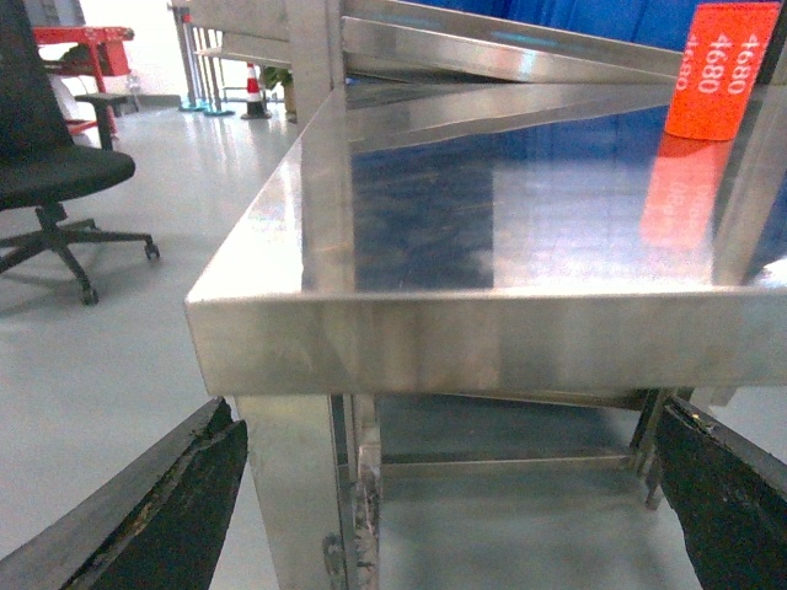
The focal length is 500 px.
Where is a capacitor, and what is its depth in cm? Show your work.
Pixel: (726, 68)
Edges: (683, 56), (754, 80)
Span in the image = √((754 − 683)² + (80 − 56)²) = 75 px
Actual span ≈ 5.0 cm
Distance from the camera = focal length × actual span ÷ span in the image = 500 × 5.0 ÷ 75 = 33.3 cm
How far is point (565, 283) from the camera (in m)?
0.18
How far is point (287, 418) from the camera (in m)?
0.19
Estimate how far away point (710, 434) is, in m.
0.08
